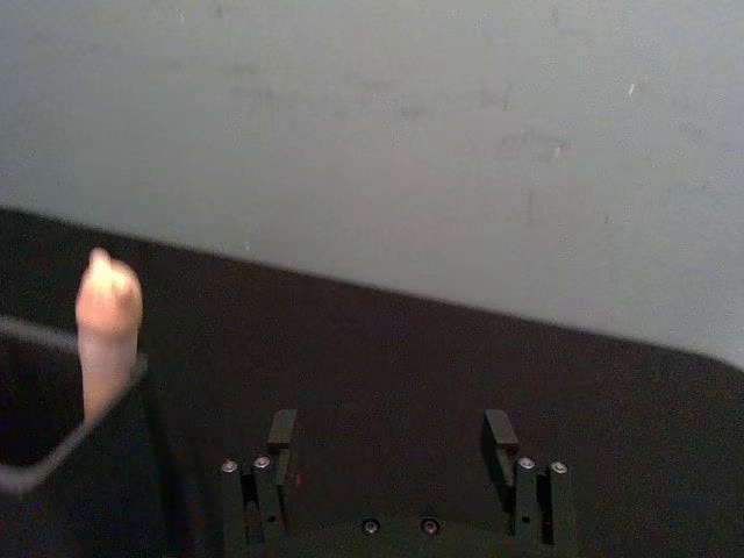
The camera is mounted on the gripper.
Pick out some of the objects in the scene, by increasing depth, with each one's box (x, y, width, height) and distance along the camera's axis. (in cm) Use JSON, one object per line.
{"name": "black plastic bin", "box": [0, 316, 165, 241], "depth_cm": 12.0}
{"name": "beige rounded object", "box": [76, 249, 67, 172], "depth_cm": 12.8}

